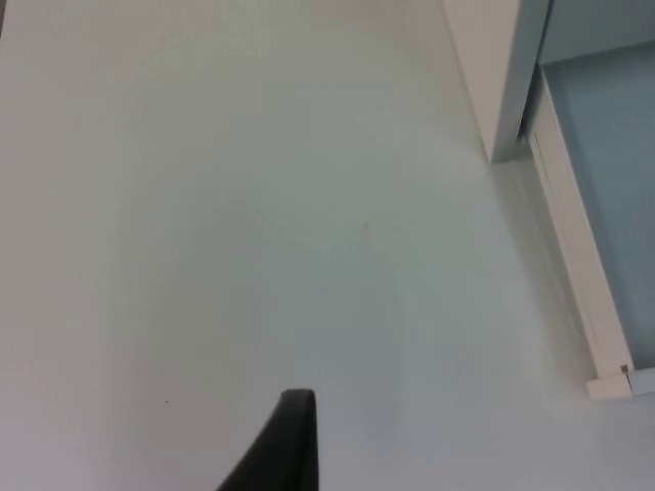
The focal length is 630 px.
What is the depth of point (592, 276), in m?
0.402
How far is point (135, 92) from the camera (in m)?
0.515
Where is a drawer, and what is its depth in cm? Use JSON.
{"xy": [590, 128], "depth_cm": 41.8}
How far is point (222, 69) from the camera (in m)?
0.511
